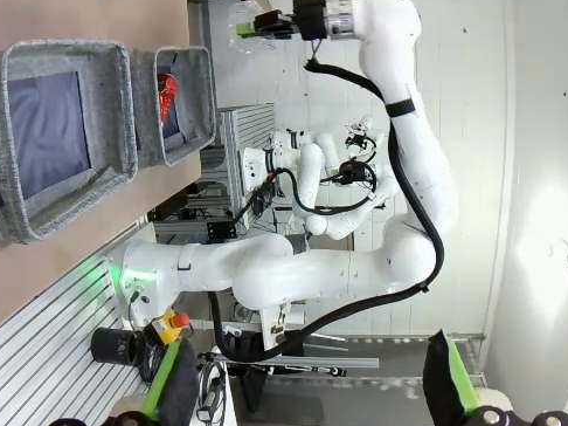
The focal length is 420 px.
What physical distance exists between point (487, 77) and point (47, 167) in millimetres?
3625

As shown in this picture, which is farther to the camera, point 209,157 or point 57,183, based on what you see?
point 209,157

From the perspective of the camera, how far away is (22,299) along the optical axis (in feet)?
1.560

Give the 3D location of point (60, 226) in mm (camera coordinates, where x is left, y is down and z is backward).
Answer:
(268, 13, -460)

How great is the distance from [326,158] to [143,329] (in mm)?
1566

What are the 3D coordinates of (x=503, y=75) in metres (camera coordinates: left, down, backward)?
(-1.900, -1.222, -3.234)

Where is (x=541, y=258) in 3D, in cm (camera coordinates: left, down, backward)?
(-194.1, 31.4, -277.7)

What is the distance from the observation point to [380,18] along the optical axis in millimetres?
712

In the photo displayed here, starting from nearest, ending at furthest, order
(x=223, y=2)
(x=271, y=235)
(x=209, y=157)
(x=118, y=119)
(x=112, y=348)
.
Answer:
1. (x=118, y=119)
2. (x=112, y=348)
3. (x=271, y=235)
4. (x=209, y=157)
5. (x=223, y=2)

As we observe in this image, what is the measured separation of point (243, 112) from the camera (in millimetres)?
2224

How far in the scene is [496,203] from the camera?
355.3cm

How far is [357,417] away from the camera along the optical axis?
3406mm

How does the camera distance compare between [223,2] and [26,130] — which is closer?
[26,130]

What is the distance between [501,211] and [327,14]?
135.48 inches

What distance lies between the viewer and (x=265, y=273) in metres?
0.872

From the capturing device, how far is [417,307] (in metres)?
4.046

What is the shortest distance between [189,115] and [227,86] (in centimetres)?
290.6

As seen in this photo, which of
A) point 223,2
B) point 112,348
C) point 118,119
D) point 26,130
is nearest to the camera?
point 26,130

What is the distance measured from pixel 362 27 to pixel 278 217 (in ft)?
6.511

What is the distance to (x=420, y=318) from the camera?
13.388 feet

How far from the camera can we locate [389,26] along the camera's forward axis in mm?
713

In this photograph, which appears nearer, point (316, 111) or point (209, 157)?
point (209, 157)

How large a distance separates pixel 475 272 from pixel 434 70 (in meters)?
1.917
